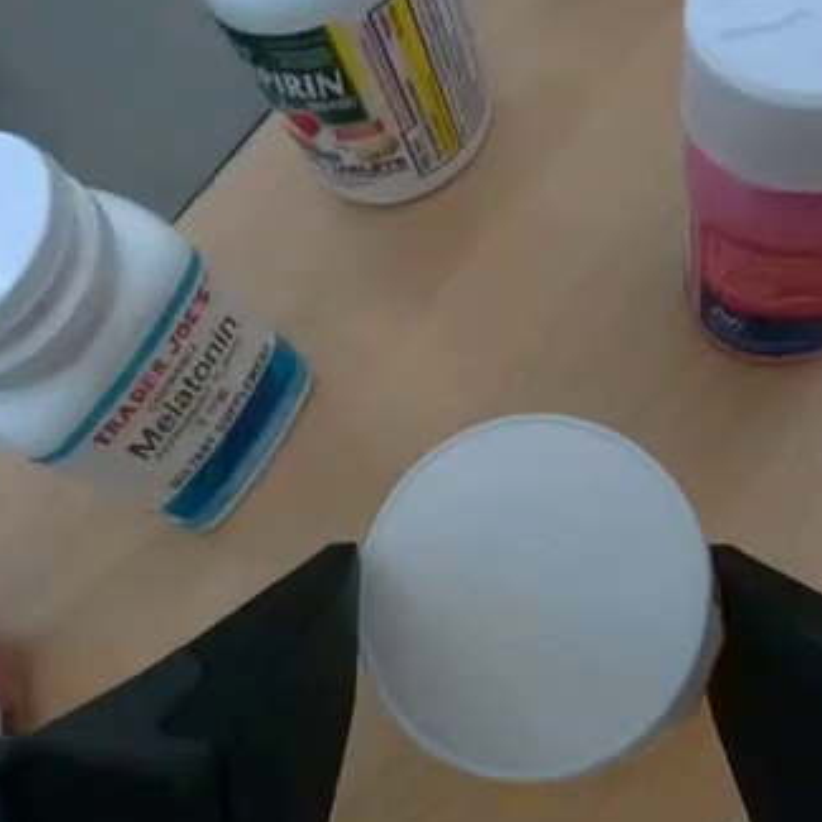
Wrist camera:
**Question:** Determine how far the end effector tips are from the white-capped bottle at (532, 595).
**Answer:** Distance is 13 mm.

